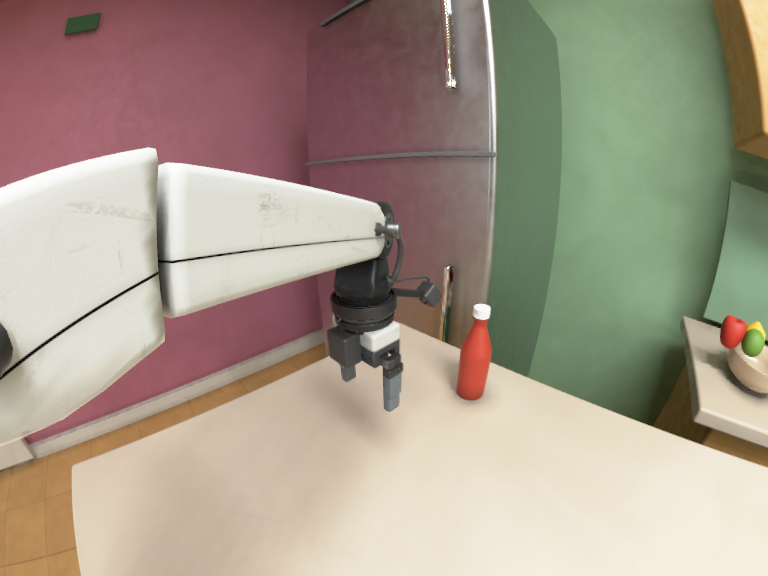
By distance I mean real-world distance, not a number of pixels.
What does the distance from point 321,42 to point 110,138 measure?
126.9 centimetres

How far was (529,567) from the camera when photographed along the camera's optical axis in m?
0.222

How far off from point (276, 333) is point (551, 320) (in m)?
1.874

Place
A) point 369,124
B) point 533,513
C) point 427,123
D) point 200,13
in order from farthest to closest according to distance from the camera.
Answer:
point 200,13
point 369,124
point 427,123
point 533,513

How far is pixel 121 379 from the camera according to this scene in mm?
1391

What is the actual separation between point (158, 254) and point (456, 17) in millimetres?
860

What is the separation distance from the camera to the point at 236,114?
5.085ft

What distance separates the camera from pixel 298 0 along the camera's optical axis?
1.475m

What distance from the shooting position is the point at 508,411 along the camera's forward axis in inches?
19.14

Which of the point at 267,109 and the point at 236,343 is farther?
the point at 236,343

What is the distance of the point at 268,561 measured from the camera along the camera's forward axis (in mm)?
243

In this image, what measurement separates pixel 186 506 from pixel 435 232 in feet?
2.676

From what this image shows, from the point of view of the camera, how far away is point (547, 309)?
4.918 ft

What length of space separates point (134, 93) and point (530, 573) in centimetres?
227.3

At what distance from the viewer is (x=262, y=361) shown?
211.2cm

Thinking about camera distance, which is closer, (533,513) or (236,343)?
(533,513)

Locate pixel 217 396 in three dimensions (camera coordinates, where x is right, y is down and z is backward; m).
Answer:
(-1.145, 0.746, -1.803)

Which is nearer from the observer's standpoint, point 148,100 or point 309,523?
point 309,523

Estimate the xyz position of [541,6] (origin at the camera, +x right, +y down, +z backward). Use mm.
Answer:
(803, -1434, -937)

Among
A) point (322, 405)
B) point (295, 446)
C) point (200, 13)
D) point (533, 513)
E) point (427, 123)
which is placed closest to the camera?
point (533, 513)

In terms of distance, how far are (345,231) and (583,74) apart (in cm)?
157.7

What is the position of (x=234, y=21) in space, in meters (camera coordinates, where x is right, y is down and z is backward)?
(-0.962, -1.715, -1.270)

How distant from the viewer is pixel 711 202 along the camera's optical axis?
72.7cm
